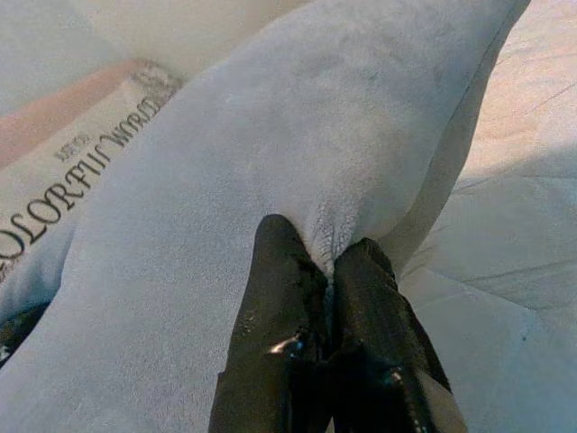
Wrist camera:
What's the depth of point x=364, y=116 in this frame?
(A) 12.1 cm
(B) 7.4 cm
A
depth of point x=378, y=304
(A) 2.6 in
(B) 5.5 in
A
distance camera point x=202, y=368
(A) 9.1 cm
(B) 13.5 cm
A
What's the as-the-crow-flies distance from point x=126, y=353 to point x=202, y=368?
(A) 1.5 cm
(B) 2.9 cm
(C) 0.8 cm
B
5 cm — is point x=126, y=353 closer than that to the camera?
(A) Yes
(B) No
B
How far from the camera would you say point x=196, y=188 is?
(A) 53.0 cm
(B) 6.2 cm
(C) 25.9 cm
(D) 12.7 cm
D
